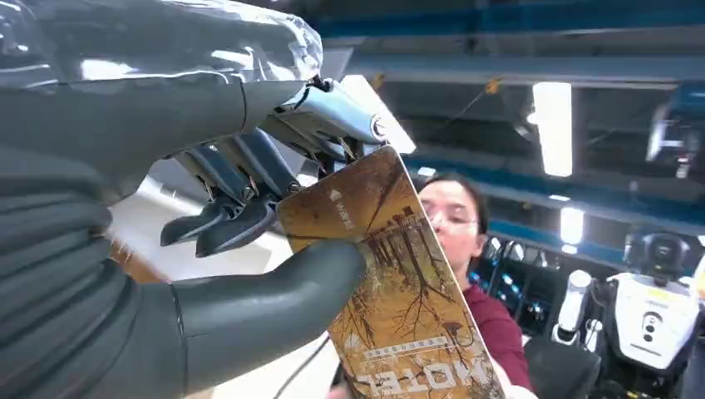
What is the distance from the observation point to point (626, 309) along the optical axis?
143.4 cm

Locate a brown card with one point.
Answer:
(391, 300)

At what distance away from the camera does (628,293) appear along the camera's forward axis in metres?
1.448

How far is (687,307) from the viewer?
135.6 cm

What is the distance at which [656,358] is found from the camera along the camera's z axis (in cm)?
135.6

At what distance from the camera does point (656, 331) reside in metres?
1.374

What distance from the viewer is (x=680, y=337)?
1342 millimetres

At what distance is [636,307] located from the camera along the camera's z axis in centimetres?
142.2
